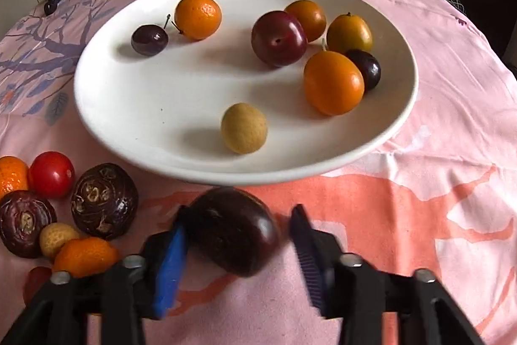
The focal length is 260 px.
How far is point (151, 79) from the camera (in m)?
0.182
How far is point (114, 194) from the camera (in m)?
0.116
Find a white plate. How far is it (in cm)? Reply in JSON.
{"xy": [111, 106], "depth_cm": 15.4}
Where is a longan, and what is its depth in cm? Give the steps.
Position in the image: (244, 128)
Endpoints: (238, 103), (250, 153)
Span in pixels = sqrt((250 - 238)**2 + (153 - 103)**2) = 51 px
True span ~ 2.7 cm
Distance = focal length * true span / span in pixels = 260 * 2.7 / 51 = 13.8 cm
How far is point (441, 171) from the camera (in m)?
0.130
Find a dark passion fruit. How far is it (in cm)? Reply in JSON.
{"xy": [234, 230], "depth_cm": 9.2}
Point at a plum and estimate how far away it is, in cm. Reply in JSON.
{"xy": [278, 38], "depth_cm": 15.9}
